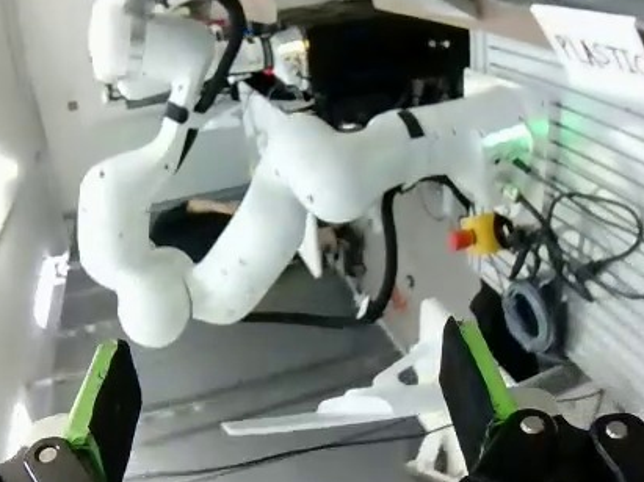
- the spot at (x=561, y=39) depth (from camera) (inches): 17.2
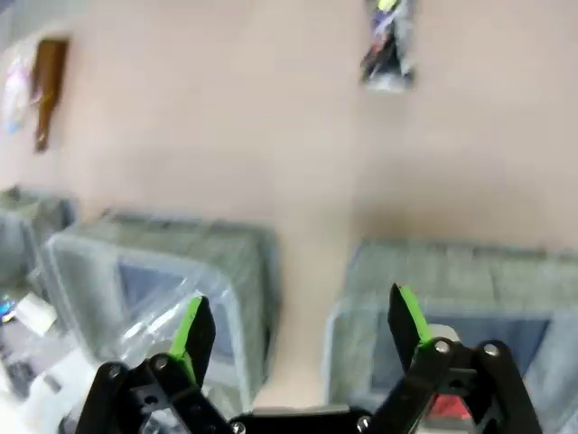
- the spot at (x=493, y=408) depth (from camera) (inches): 2.7
